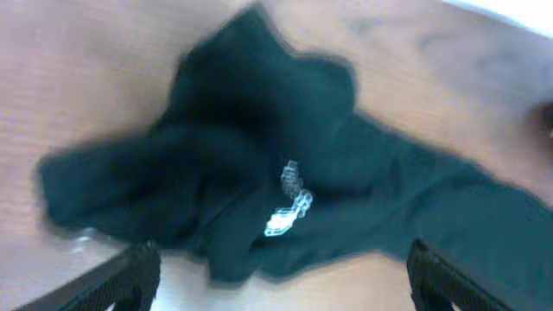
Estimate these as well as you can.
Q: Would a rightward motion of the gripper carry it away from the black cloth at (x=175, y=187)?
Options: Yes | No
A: Yes
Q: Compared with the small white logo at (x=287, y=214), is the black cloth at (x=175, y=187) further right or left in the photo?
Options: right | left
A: left
